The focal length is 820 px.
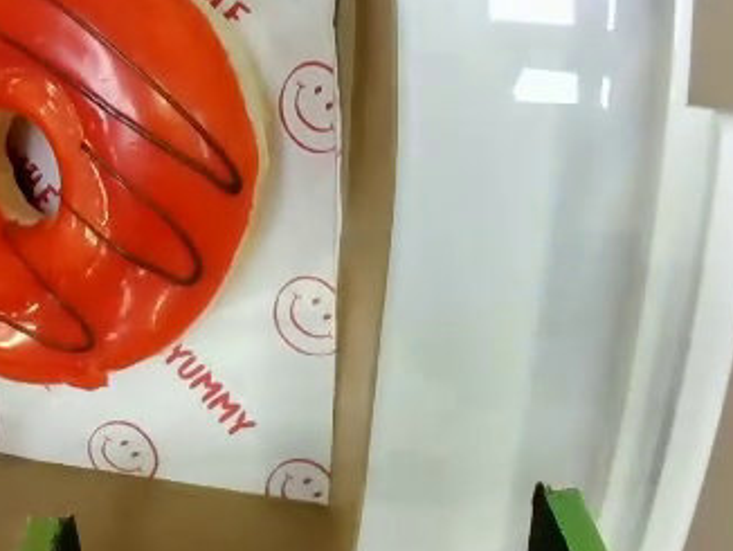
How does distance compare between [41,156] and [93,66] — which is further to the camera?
[41,156]

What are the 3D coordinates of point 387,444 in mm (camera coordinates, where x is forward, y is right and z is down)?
(179, 5, 37)

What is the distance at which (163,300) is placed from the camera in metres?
0.141

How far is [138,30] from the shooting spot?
0.421 feet

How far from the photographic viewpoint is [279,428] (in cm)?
18.1

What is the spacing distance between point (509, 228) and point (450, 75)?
32mm

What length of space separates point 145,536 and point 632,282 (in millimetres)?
119

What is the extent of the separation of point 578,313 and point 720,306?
0.034 meters

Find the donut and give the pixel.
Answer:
(46, 156)

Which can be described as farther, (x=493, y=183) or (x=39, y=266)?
(x=493, y=183)

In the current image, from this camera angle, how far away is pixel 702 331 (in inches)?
5.41

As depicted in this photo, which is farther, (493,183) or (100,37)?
(493,183)

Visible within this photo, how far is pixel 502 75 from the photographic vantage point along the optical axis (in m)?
0.155

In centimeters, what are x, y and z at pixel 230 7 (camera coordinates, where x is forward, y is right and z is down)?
(15.0, -2.5, -5.2)

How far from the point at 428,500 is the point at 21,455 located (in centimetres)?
10.3

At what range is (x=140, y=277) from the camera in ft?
0.452

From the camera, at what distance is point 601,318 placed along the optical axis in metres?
0.162

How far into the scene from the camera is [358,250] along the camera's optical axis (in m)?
0.157
